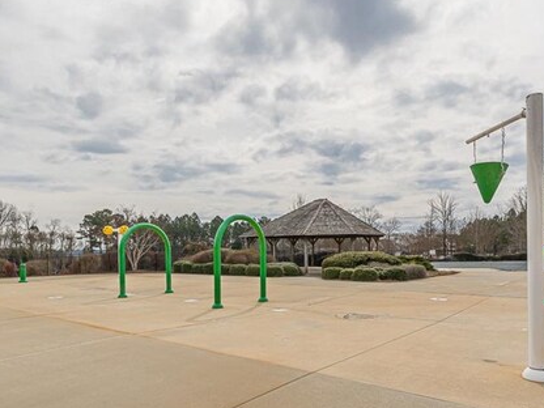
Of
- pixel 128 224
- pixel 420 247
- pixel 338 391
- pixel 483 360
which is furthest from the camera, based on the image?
pixel 420 247

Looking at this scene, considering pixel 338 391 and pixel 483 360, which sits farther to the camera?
pixel 483 360

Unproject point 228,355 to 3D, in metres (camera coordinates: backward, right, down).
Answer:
(-6.17, -0.60, 2.13)

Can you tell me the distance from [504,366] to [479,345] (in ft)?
3.79

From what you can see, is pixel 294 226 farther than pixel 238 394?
Yes

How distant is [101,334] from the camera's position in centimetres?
799

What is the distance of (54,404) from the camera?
4.46m

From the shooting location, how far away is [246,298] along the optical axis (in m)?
13.0

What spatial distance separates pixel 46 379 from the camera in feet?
17.5

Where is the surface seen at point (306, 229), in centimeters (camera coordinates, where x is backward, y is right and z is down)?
(-2379, 197, 144)

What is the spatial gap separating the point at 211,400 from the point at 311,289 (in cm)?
1112

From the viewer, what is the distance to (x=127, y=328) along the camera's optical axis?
845 cm

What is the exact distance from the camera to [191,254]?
3269 cm

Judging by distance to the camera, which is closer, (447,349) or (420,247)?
(447,349)

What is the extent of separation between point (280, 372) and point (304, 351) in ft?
3.56

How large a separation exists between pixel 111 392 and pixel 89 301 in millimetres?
9347

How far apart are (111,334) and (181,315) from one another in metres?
2.22

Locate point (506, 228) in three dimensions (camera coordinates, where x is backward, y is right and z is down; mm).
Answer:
(-46407, 26552, 2790)

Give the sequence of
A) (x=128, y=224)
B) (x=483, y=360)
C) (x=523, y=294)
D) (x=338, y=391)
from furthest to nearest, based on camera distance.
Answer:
(x=128, y=224)
(x=523, y=294)
(x=483, y=360)
(x=338, y=391)

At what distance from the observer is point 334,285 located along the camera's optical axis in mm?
16481

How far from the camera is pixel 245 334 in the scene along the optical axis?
7.66 meters

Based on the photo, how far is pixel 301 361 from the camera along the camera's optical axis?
18.6 ft

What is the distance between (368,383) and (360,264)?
1570 centimetres
